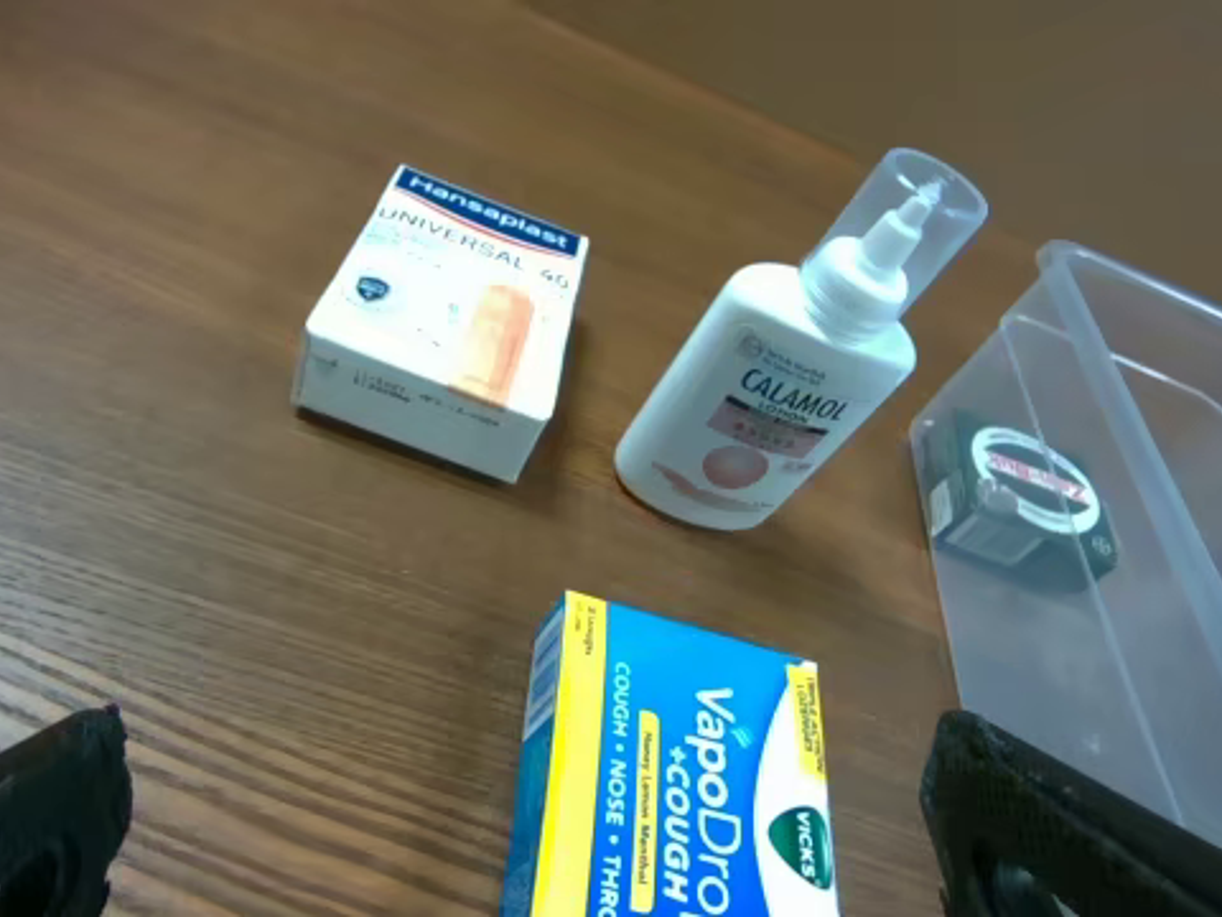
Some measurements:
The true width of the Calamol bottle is 2.3 inches.
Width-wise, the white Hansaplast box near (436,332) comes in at 3.1 inches.
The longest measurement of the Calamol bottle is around 5.5 inches.
